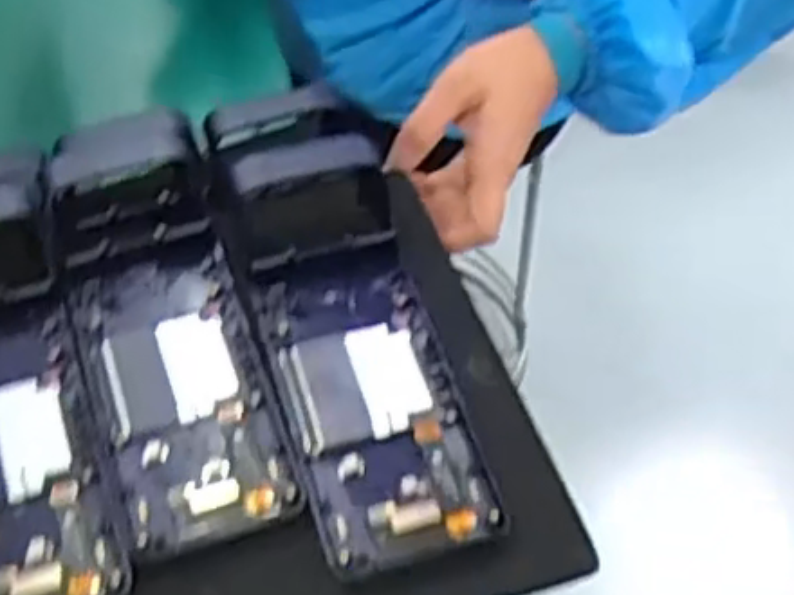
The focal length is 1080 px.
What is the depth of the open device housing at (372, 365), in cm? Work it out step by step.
Opposite edges: (267, 98), (422, 563)
Physical size: about 24.0 cm
Size in the image = sqrt((422 - 267)^2 + (563 - 98)^2) = 490 px
Distance = focal length * physical size / size in the image = 1080 * 24.0 / 490 = 52.9 cm
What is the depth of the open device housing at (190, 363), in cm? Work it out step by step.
Opposite edges: (96, 124), (222, 542)
Physical size: about 21.3 cm
Size in the image = sqrt((222 - 96)^2 + (542 - 124)^2) = 437 px
Distance = focal length * physical size / size in the image = 1080 * 21.3 / 437 = 52.6 cm
